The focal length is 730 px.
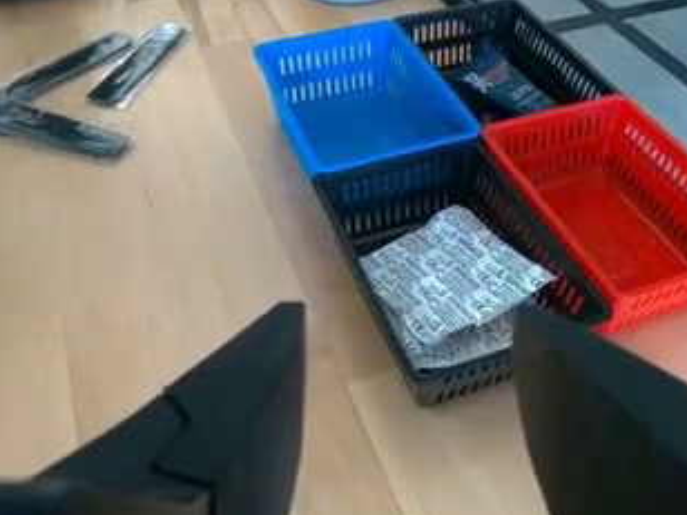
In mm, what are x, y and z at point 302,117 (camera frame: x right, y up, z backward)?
(-32, 109, -558)

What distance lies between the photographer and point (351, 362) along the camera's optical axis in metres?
0.408

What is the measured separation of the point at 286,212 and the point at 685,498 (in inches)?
17.07

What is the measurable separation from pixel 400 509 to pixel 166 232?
233 millimetres

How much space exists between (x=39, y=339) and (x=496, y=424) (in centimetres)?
25.8

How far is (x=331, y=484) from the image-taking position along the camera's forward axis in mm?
360

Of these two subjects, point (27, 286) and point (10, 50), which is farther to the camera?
point (10, 50)

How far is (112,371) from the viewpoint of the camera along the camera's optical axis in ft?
1.323

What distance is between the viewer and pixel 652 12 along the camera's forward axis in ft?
7.596

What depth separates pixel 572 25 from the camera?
7.392ft

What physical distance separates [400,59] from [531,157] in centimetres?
13.0

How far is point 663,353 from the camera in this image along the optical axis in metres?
0.410

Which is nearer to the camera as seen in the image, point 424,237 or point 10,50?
point 424,237

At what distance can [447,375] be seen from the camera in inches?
14.30

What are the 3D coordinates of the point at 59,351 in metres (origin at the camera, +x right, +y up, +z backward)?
(-0.160, -0.052, -0.412)

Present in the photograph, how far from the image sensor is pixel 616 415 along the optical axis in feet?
0.247

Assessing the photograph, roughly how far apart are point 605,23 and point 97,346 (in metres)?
2.236

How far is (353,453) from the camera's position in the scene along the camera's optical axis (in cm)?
37.1

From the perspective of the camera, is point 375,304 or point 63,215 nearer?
point 375,304

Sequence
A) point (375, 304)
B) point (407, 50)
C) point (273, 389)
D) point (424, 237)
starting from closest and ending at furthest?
point (273, 389), point (375, 304), point (424, 237), point (407, 50)

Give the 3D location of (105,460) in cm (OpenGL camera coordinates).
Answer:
(-2.0, -1.7, -6.2)

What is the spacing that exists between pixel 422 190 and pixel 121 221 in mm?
200

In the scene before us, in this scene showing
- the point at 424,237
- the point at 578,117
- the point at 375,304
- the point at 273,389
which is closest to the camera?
the point at 273,389
